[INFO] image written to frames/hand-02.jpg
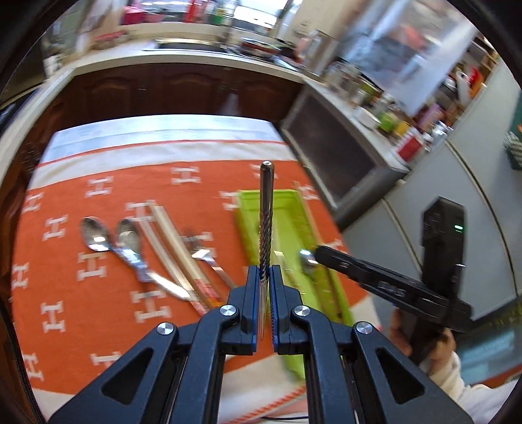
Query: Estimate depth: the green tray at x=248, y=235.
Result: approx. 30.8 cm
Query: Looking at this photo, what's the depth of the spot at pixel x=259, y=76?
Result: approx. 75.1 cm
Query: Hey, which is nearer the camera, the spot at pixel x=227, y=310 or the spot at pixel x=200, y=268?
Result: the spot at pixel x=227, y=310
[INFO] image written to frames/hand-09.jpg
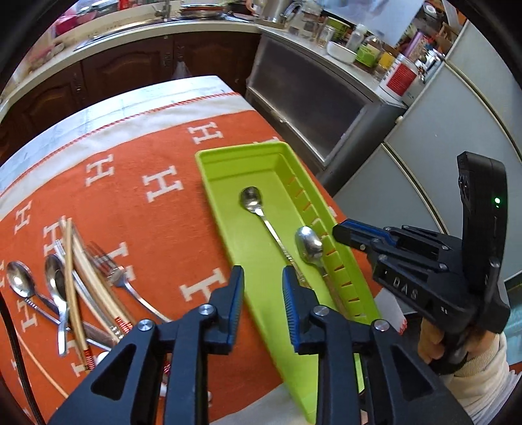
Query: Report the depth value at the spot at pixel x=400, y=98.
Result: approx. 43.3 cm
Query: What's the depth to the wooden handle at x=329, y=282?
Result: approx. 21.7 cm
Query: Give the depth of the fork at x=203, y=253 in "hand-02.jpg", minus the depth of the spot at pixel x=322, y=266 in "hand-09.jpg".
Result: 6.6 cm
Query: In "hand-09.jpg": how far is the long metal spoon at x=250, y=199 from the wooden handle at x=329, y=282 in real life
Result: approx. 13.5 cm
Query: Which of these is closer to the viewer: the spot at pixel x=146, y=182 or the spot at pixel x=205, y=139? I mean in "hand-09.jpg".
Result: the spot at pixel x=146, y=182
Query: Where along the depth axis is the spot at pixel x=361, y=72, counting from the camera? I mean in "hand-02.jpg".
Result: approx. 79.0 cm
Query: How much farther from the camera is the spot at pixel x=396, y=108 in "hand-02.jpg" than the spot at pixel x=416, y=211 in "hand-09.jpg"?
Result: 20.8 cm
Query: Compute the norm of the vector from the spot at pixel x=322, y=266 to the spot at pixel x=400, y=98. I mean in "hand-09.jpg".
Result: approx. 61.6 cm
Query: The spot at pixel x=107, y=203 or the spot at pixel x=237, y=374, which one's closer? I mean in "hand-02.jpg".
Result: the spot at pixel x=237, y=374
